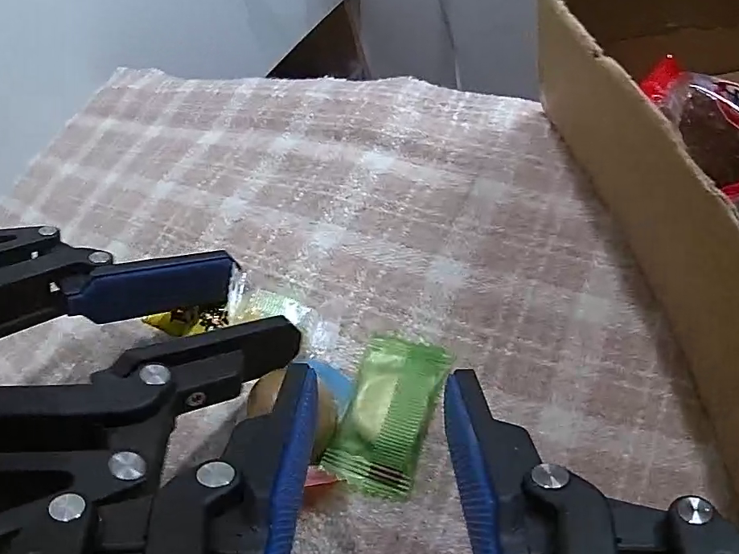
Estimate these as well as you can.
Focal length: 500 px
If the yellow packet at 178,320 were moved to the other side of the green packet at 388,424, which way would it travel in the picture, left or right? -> Right
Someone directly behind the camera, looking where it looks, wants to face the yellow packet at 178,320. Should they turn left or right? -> Left
